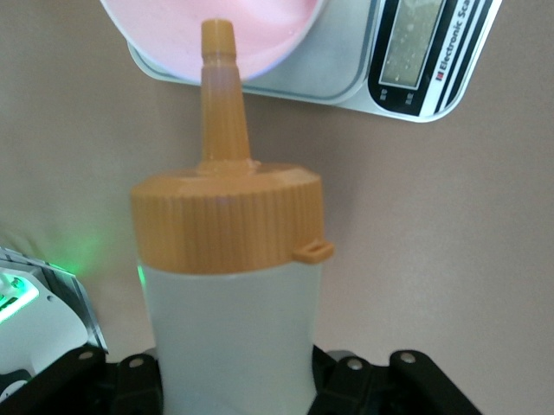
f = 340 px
Input: In terms of distance to the camera, which is greater: the orange nozzle @ column 221, row 95 or the sauce @ column 230, row 285?
Output: The orange nozzle
Input: depth of the spot at column 373, row 94
Output: ~0.191 m
Input: Distance of the pink cup @ column 164, row 30 from the lens?
Output: ~0.195 m
